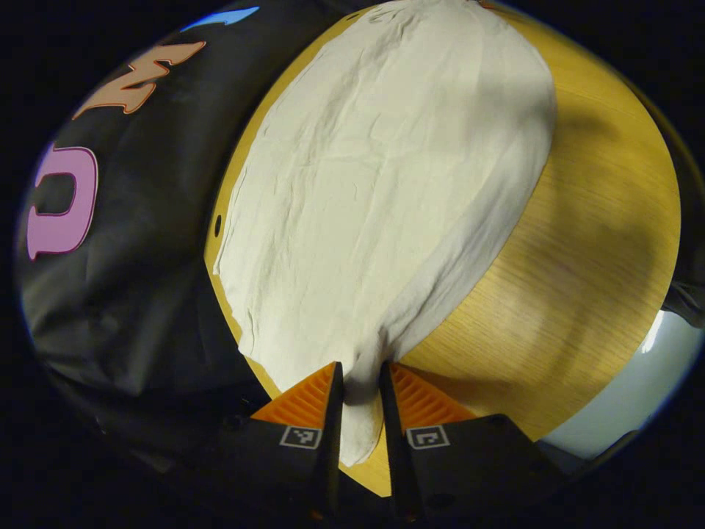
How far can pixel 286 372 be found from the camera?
0.206m

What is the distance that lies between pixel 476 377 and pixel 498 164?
11.5cm

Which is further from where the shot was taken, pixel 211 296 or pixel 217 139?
pixel 211 296

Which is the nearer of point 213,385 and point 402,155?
point 402,155

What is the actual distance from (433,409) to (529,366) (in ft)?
0.158

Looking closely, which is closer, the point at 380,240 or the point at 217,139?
the point at 380,240

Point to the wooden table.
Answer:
(592,242)

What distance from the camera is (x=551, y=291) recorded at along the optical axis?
71mm

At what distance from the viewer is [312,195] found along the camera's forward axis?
7.54 inches

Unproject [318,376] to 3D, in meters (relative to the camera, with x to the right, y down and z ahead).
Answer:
(-0.019, 0.069, 0.115)

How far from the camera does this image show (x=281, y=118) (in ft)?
0.969

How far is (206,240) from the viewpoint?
585 millimetres

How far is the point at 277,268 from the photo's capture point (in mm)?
224

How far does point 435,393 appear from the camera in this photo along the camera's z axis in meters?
0.087

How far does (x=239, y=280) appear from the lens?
318 millimetres

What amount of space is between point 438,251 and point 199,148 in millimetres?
669

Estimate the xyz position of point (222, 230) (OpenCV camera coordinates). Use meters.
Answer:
(-0.284, -0.085, 0.452)

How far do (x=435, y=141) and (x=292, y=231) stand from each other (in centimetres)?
14.8
